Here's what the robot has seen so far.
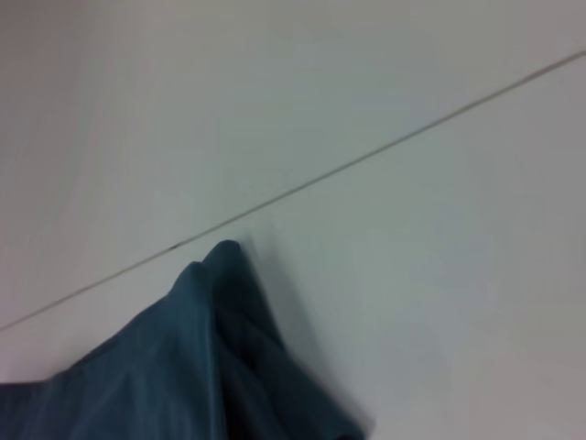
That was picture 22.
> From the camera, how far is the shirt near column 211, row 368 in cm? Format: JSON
{"answer_cm": 33.9}
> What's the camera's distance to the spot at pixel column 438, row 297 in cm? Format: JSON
{"answer_cm": 31.7}
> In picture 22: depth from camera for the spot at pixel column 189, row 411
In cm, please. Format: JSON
{"answer_cm": 33.2}
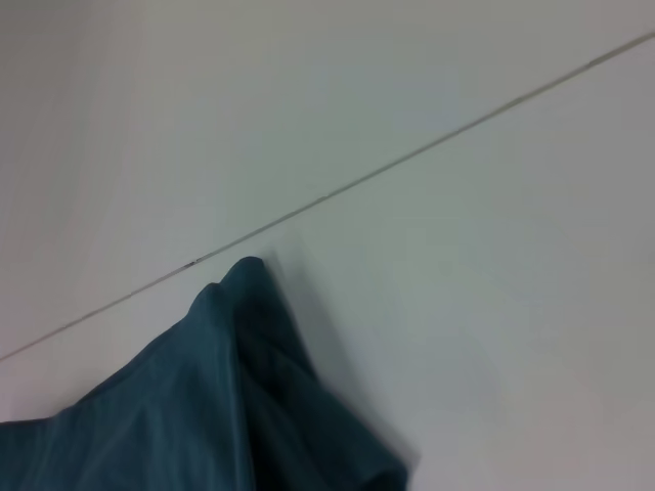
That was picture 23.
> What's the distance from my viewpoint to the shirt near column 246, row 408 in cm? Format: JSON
{"answer_cm": 33.0}
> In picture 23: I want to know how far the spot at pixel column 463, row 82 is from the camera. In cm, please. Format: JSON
{"answer_cm": 37.3}
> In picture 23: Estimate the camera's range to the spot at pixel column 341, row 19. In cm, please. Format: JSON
{"answer_cm": 45.0}
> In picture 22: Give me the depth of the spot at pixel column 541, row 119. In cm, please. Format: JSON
{"answer_cm": 32.6}
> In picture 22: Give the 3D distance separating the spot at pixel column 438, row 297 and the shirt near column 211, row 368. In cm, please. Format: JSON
{"answer_cm": 14.2}
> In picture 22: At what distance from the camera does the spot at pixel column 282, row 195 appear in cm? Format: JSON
{"answer_cm": 40.9}
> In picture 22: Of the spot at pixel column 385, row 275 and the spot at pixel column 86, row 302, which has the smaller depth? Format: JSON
{"answer": "spot at pixel column 385, row 275"}
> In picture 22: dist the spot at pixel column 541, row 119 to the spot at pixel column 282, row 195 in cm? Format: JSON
{"answer_cm": 17.9}
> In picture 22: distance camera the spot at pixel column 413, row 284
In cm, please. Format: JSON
{"answer_cm": 32.8}
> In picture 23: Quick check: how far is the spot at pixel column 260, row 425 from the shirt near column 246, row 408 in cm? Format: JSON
{"answer_cm": 1.2}
